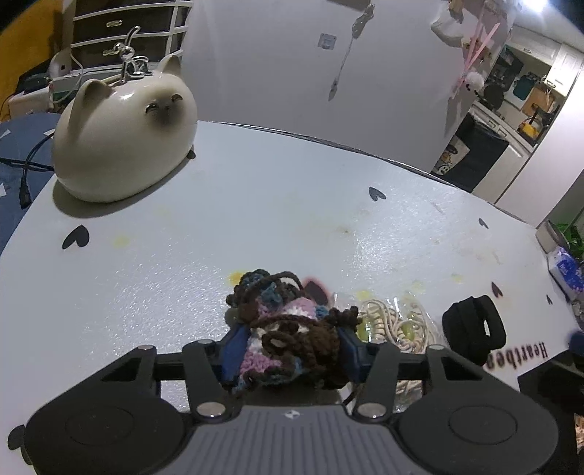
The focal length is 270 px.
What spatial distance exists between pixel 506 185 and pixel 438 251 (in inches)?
79.88

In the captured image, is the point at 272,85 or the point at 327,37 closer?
the point at 327,37

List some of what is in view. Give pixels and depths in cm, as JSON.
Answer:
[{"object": "ceramic cat", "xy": [124, 143], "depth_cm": 18.1}, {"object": "pale table", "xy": [292, 205], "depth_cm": 28.4}]

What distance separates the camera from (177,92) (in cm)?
21.0

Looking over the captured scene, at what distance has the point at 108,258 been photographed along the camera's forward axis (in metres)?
0.188

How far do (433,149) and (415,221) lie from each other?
3.076ft

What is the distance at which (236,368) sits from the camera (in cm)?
11.3

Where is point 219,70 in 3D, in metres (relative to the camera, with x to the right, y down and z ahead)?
(-0.248, -0.676, 0.734)

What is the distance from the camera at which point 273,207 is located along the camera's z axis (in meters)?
0.273

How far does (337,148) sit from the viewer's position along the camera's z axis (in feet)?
1.304

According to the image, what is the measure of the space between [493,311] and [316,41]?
3.032ft

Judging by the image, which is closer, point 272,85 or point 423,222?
point 423,222

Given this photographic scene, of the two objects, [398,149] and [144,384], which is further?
[398,149]

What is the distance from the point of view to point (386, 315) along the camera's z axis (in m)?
0.190

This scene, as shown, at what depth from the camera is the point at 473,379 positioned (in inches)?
2.60

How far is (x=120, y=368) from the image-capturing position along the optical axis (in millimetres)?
73

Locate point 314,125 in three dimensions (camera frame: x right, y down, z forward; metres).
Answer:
(0.086, -0.536, 0.934)

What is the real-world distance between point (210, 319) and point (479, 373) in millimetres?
167
